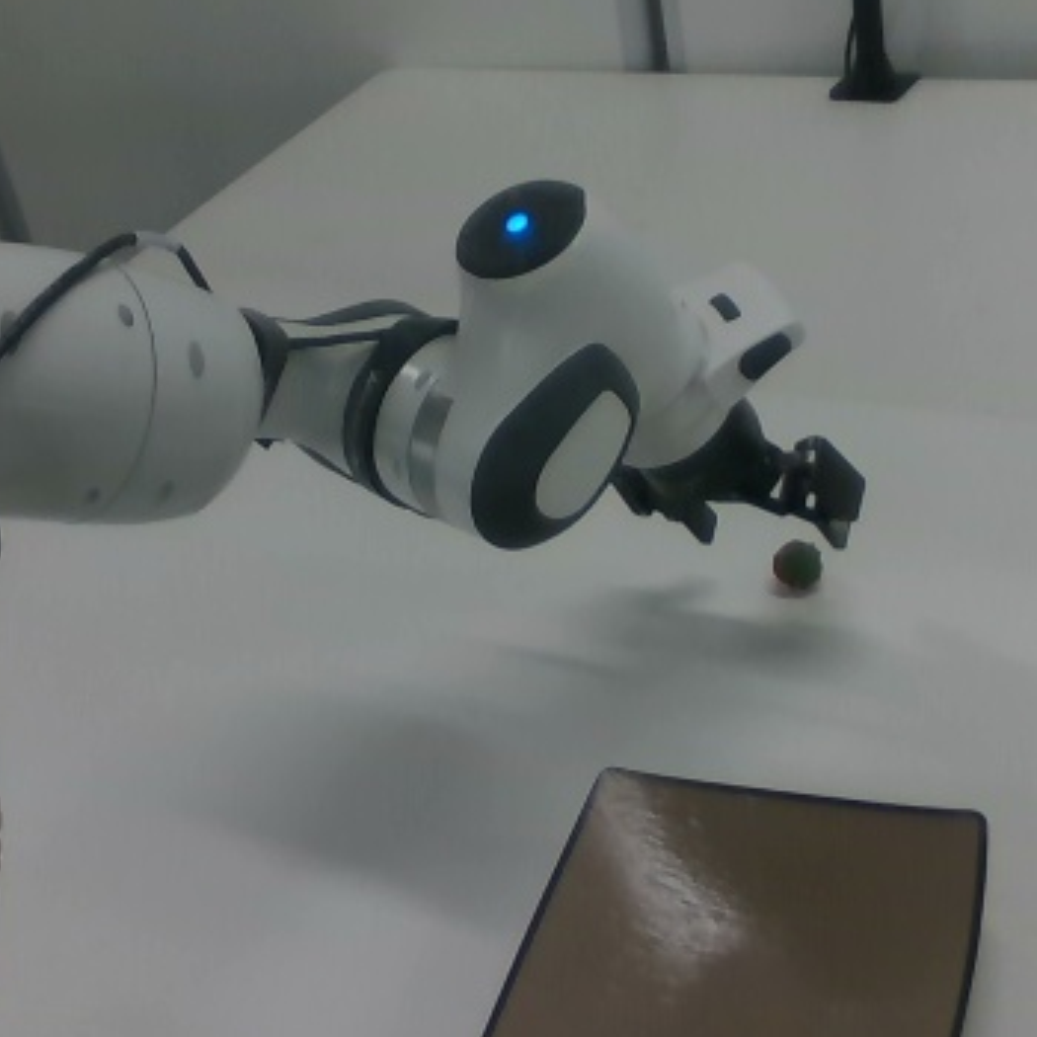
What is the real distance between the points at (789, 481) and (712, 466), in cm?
8.5
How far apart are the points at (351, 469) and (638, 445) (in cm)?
15.7
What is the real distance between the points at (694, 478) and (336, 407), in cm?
21.6
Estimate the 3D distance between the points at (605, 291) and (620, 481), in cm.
23.9
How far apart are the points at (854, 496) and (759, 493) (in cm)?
5.6
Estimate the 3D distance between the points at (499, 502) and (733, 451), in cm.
19.2
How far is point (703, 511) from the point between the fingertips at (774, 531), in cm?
4.7
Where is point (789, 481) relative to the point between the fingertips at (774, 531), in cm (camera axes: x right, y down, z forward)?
-0.1, -3.3, -6.3
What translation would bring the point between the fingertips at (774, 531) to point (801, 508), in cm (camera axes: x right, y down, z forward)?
0.5, -1.7, -7.3
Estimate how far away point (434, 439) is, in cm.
89.0
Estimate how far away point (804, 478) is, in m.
1.030
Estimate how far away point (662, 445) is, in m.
0.977
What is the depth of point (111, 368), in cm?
68.6
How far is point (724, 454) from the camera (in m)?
1.011
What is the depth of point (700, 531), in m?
1.151
